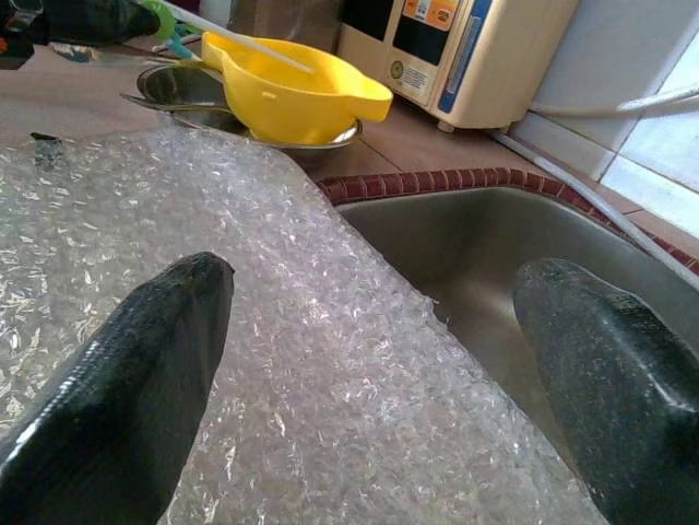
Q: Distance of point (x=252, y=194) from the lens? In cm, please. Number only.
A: 22.3
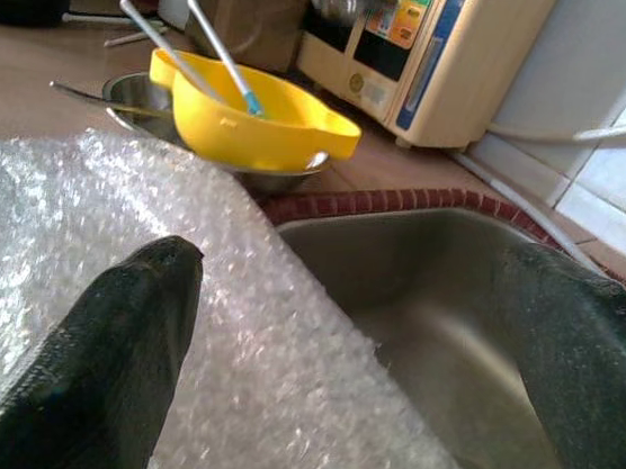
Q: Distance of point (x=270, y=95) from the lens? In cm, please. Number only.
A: 35.3
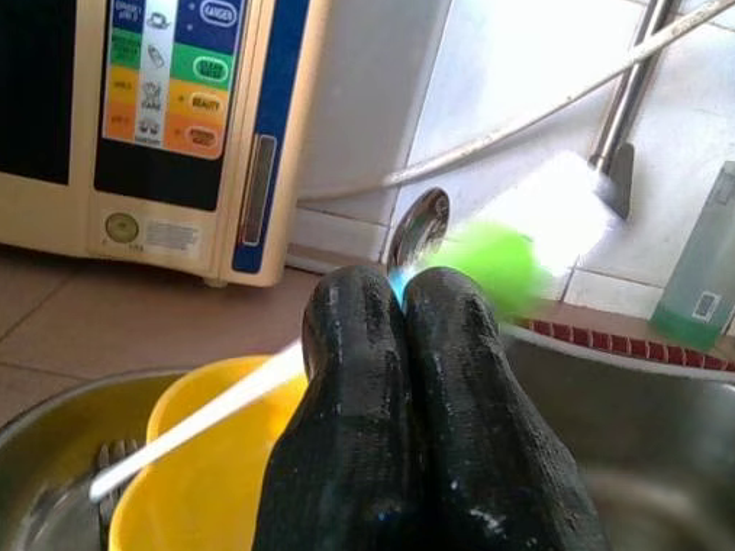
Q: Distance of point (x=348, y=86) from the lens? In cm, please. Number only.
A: 50.7
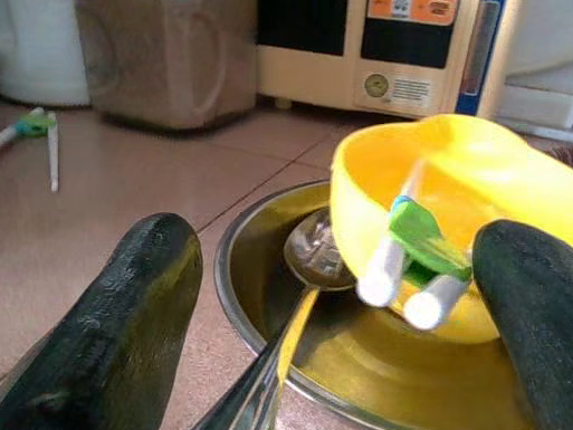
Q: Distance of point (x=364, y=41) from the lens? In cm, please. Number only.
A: 37.9
